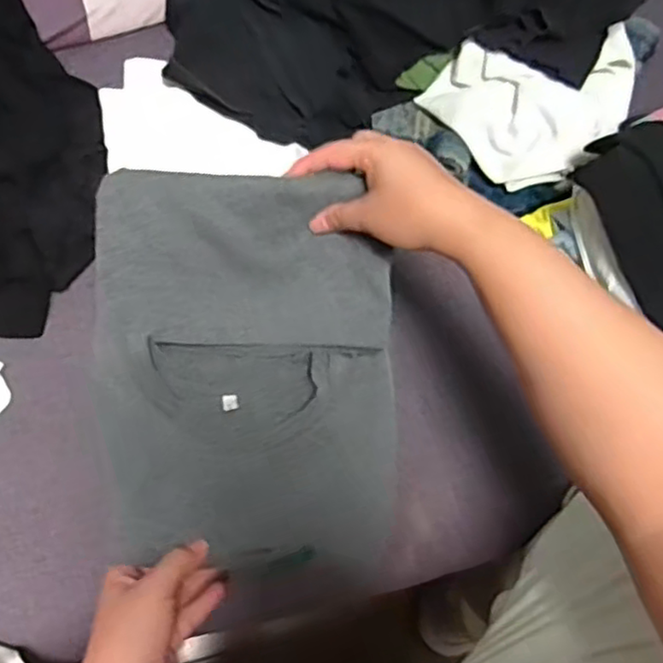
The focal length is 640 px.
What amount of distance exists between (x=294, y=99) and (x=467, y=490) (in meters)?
0.424

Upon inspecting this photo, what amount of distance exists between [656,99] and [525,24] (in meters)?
0.188

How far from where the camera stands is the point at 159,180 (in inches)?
21.26

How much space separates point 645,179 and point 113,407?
47.3 centimetres

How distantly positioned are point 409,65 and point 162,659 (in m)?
0.636

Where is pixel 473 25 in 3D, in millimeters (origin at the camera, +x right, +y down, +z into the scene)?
(128, -296, 712)

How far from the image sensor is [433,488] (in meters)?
0.613

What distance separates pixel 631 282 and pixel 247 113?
392 mm

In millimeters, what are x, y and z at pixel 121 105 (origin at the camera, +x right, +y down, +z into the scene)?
(-225, -231, 664)

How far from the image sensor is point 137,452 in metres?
0.457

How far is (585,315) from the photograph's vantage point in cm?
42.1

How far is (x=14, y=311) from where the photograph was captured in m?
0.570

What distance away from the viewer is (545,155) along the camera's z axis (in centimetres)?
69.9

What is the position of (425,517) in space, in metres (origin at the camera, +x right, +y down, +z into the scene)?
(0.081, 0.177, 0.601)

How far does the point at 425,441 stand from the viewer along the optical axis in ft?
2.063

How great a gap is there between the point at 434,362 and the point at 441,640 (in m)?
0.467

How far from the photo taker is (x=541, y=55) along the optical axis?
72.6cm

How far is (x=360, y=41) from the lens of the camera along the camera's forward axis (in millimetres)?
720
